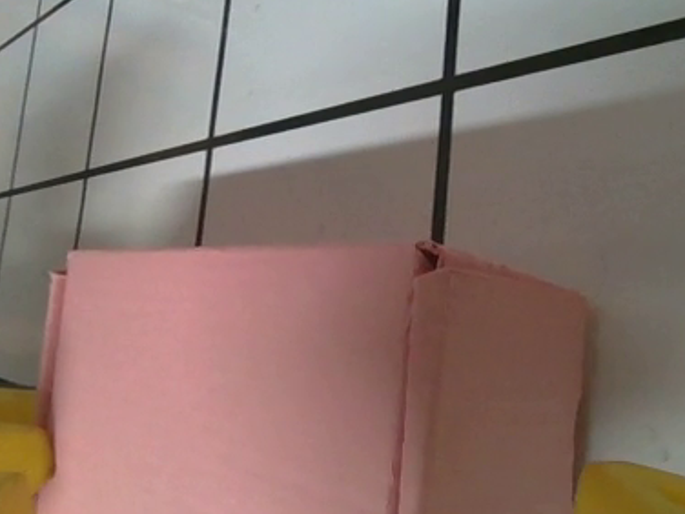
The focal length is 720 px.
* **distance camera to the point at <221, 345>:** 14.8 centimeters
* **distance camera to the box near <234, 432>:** 14.1 centimeters
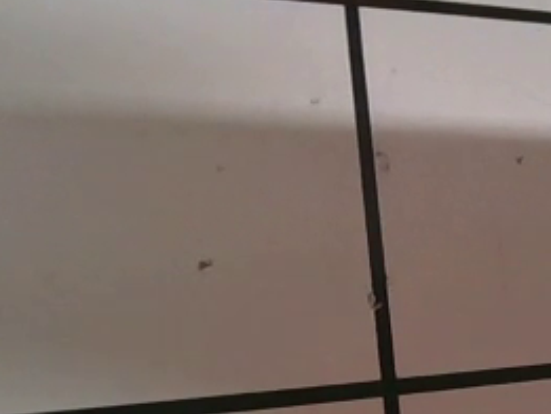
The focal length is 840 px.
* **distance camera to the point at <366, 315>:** 19.9 centimeters
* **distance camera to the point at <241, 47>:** 20.9 centimeters
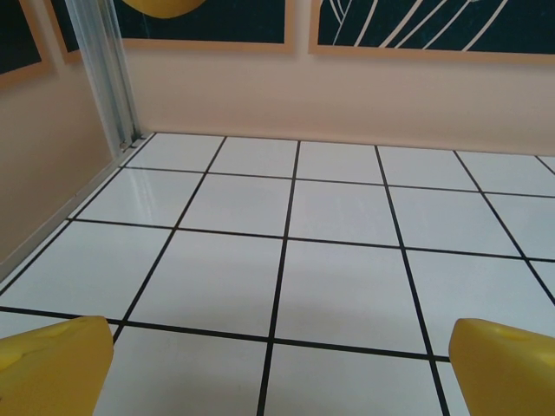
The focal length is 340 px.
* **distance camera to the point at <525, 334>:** 7.9 centimeters
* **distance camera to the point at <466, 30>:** 39.5 centimeters
